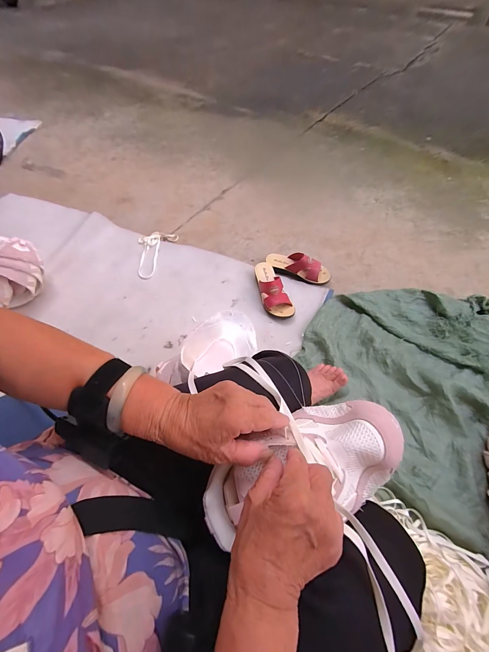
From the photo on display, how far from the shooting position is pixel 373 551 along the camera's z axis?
0.269 metres

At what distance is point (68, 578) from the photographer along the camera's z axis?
0.595 feet

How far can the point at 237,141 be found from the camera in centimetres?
149.9

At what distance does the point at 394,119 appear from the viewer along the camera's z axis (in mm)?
1643

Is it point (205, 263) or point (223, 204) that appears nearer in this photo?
point (205, 263)

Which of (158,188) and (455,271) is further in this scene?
(158,188)

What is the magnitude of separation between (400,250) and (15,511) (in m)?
1.198

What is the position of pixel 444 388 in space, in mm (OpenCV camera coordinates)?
(508, 160, 712)

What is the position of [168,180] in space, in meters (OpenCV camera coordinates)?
(-0.366, -0.698, 1.347)

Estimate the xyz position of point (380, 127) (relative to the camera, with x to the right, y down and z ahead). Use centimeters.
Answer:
(73.8, -107.2, 151.5)

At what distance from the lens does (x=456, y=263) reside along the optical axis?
99.4 centimetres

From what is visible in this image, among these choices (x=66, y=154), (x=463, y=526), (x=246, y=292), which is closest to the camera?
(x=463, y=526)

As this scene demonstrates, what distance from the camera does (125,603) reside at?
21.9cm

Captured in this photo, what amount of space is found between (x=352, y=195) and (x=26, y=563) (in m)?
1.407

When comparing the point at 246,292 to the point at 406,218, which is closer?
the point at 246,292

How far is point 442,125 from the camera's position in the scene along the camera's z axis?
152.5cm

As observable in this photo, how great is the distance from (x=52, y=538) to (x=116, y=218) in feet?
4.160

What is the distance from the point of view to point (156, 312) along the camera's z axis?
3.073 ft

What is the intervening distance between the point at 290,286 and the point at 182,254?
42.4cm

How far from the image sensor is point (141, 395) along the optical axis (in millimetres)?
264

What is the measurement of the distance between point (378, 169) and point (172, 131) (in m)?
1.175

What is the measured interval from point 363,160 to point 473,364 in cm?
110.4

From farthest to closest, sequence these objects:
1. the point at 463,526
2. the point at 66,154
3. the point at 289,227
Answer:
1. the point at 66,154
2. the point at 289,227
3. the point at 463,526
